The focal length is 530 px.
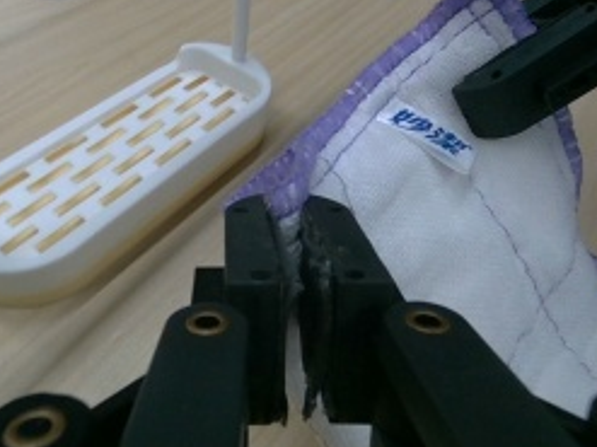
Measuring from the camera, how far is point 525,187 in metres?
0.156

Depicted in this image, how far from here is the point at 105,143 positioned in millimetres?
229

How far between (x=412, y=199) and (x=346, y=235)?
0.130 feet

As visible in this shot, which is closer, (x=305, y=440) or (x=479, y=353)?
(x=479, y=353)

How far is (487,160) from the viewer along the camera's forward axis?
0.145m

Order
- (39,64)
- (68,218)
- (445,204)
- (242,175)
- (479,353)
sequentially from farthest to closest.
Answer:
(39,64)
(242,175)
(68,218)
(445,204)
(479,353)

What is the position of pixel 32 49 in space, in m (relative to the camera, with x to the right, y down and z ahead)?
(-0.152, -0.100, 0.281)

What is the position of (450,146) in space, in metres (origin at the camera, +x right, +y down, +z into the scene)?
(0.037, -0.019, 0.133)

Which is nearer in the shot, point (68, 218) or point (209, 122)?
point (68, 218)

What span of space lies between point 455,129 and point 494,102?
1.2 centimetres

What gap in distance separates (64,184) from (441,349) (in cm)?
18.8

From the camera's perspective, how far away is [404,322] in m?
0.070

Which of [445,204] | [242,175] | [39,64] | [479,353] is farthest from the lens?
[39,64]

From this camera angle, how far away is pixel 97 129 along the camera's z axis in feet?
0.769

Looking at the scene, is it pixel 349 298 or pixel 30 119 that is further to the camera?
pixel 30 119

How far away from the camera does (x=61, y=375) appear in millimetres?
174

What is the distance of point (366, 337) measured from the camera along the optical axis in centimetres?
7.6

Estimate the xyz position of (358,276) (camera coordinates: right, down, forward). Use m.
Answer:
(0.008, 0.008, 0.078)

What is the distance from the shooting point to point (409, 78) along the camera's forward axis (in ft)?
0.454

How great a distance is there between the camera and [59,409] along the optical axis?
0.183 feet

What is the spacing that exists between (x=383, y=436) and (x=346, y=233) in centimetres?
3.1

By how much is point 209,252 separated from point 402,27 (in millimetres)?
223

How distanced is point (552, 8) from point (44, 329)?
193mm
